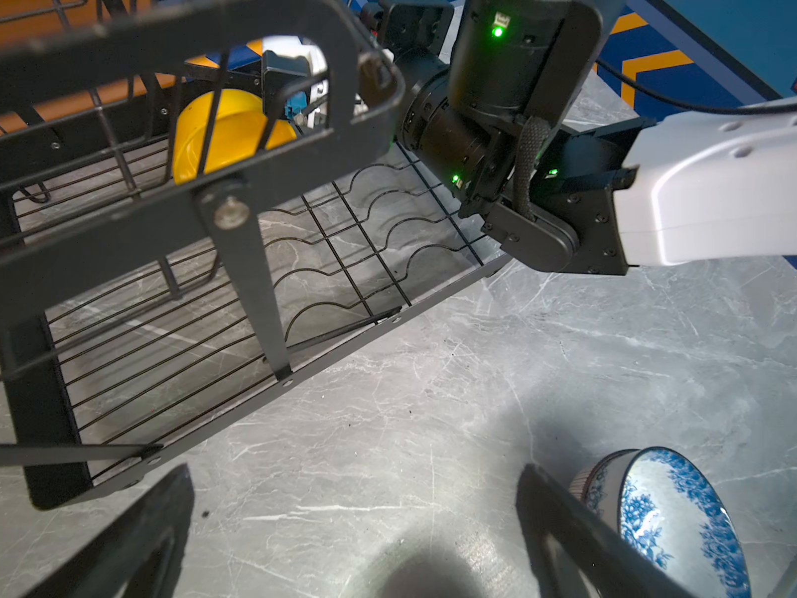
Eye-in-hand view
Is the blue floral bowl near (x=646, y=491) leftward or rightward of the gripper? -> right
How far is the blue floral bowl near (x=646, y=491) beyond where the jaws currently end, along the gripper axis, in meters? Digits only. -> 0.107
